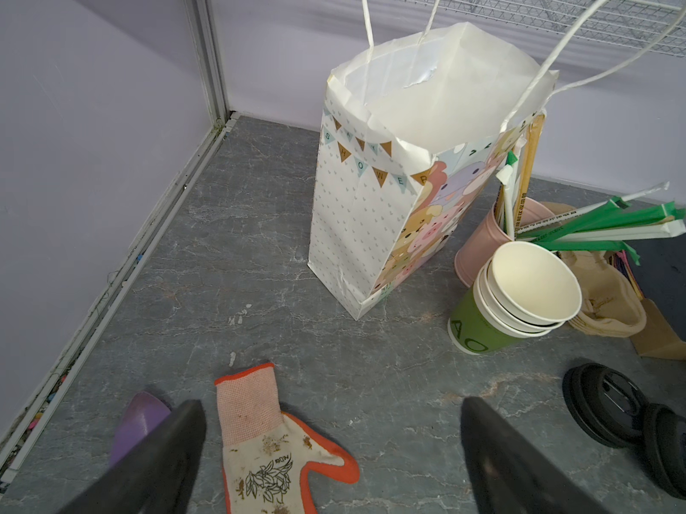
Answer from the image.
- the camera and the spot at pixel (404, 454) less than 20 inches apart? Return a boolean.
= true
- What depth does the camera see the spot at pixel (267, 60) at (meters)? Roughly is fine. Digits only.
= 0.57
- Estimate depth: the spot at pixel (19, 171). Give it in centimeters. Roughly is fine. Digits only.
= 28
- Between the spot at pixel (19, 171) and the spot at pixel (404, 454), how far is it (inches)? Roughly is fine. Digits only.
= 20
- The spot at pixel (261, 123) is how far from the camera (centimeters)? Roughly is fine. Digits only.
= 62
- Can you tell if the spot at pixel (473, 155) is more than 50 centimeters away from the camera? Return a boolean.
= false
